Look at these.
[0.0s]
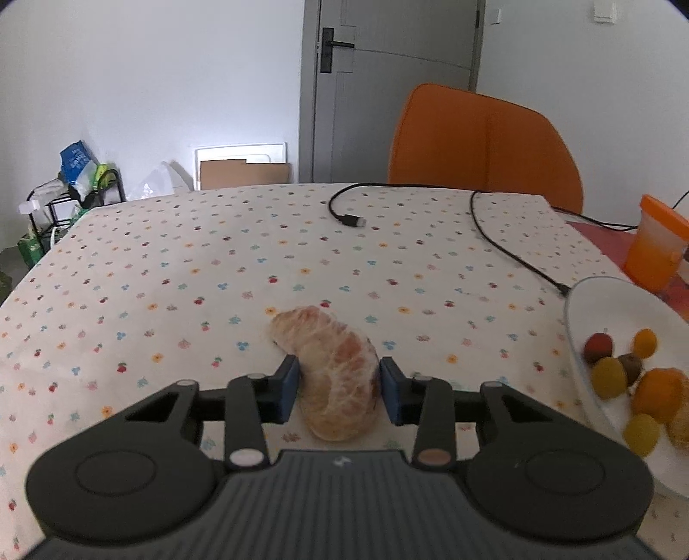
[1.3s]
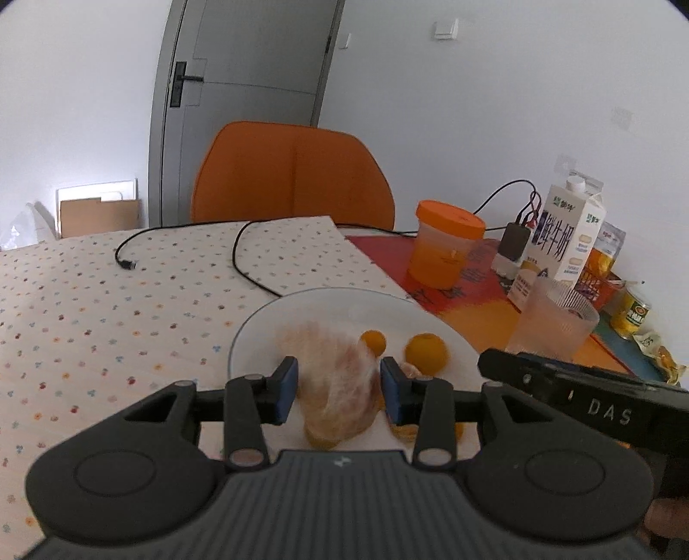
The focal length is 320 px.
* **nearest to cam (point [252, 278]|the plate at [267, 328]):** The plate at [267, 328].
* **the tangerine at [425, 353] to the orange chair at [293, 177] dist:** 0.58 meters.
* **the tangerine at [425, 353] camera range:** 0.26 meters.
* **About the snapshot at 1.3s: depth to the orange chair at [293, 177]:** 0.71 meters.
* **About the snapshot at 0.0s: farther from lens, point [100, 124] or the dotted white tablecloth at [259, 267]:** Point [100, 124].
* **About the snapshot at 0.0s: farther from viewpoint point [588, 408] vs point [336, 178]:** Point [336, 178].
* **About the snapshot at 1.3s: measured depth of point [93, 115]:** 0.98 meters.
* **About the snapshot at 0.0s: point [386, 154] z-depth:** 1.52 meters.
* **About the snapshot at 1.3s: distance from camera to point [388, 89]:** 1.09 meters.
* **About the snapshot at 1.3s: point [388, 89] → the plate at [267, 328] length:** 1.20 meters.
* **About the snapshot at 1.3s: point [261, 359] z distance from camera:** 0.23 meters.
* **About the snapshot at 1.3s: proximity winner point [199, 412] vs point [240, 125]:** Point [199, 412].
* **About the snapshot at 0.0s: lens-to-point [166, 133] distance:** 1.28 meters.
